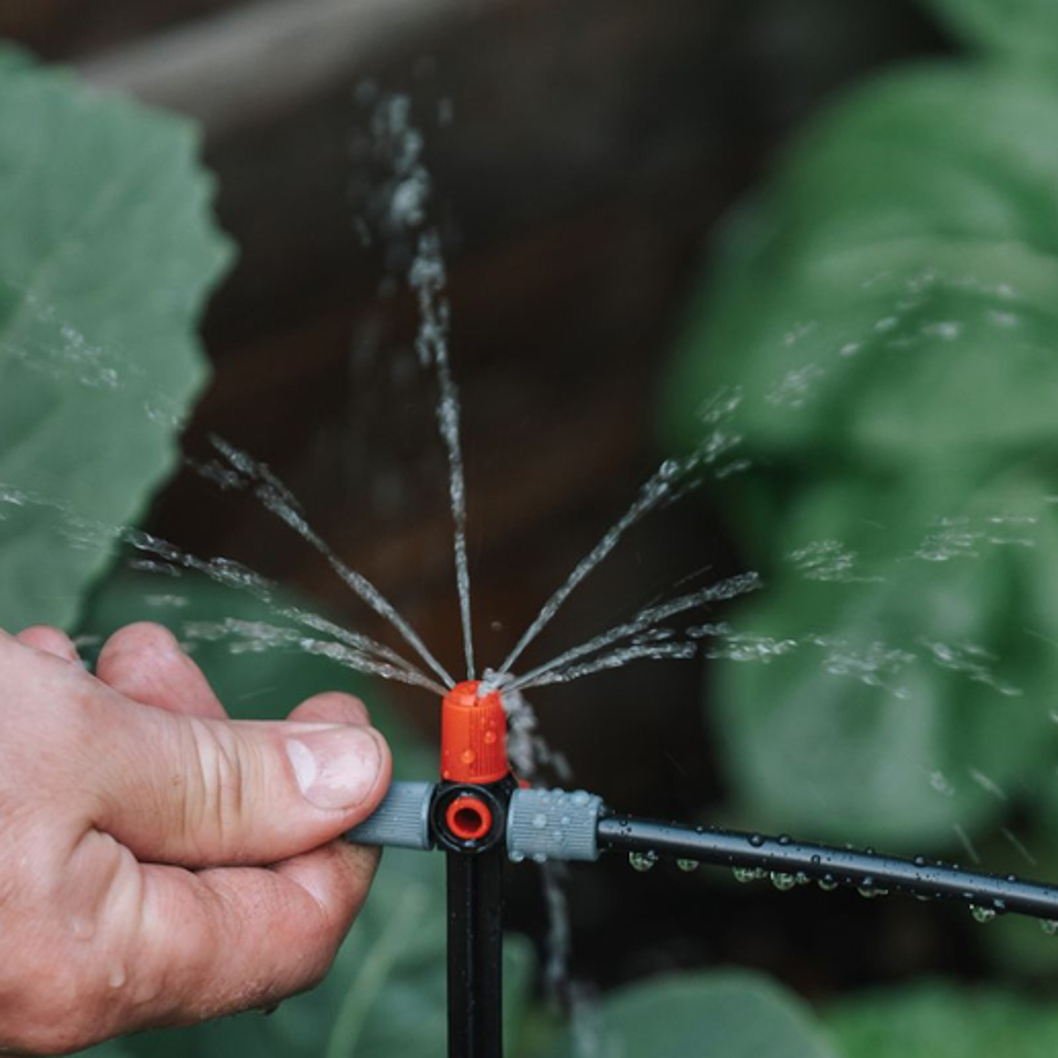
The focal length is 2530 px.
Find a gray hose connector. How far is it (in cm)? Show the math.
Location: (552, 825)
Endpoints: (505, 827), (597, 825)
Size in pixels = sqrt((597 - 505)^2 + (827 - 825)^2) = 92 px
Physical size ≈ 1.8 cm
Depth = focal length * physical size / size in pixels = 2530 * 1.8 / 92 = 49.5 cm
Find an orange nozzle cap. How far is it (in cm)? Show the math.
Location: (472, 737)
Endpoints: (472, 681), (472, 782)
Size in pixels = 782 - 681 = 101 px
Physical size ≈ 1.9 cm
Depth = focal length * physical size / size in pixels = 2530 * 1.9 / 101 = 47.6 cm
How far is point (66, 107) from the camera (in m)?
0.69
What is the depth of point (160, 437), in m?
0.67
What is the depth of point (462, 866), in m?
0.49
